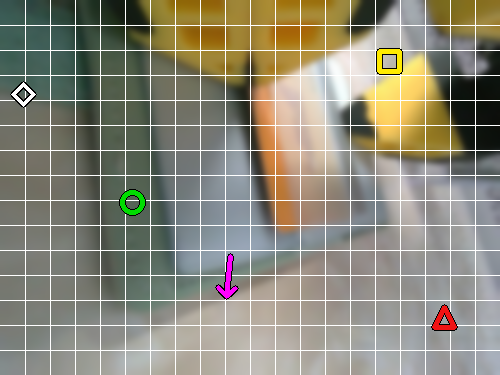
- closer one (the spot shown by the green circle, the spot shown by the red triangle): the spot shown by the green circle
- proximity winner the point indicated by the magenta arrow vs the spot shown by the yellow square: the point indicated by the magenta arrow
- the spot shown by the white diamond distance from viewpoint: 5 cm
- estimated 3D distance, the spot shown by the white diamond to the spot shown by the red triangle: 29 cm
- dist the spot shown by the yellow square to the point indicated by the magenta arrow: 40 cm
